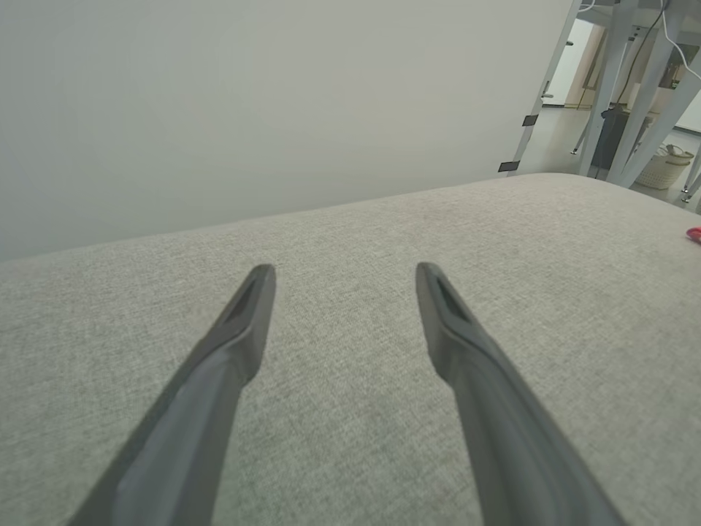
depth from camera for pixel (136,483)
(Unit: cm) Just the number.
Answer:
5.2
depth from camera for pixel (342,220)
(Unit: cm) Just the number.
Answer:
26.2
depth from camera for the pale wall located at (193,109)
(Unit: cm) Just the number.
Answer:
37.8
depth from camera for pixel (131,112)
(Unit: cm) Just the number.
Answer:
34.7
